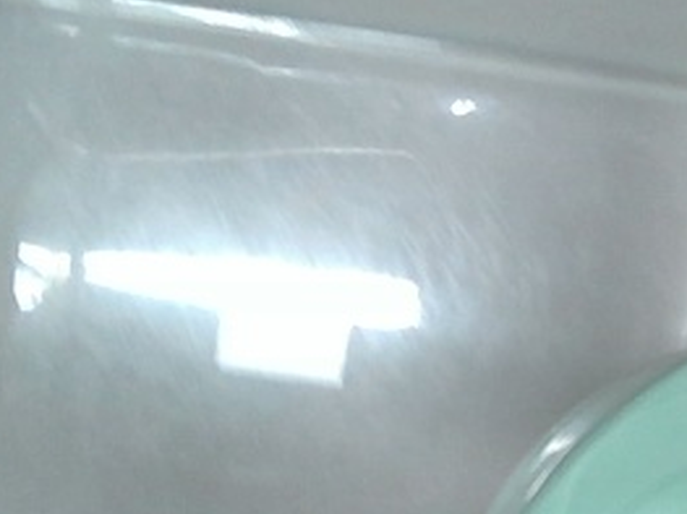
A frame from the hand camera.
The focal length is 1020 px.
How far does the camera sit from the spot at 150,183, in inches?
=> 15.2 in
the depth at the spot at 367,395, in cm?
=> 37.0 cm
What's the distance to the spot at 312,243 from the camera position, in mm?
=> 377 mm
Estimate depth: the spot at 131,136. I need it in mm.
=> 387 mm
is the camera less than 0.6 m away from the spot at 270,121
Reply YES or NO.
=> YES
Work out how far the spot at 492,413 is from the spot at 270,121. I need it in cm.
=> 13.4 cm
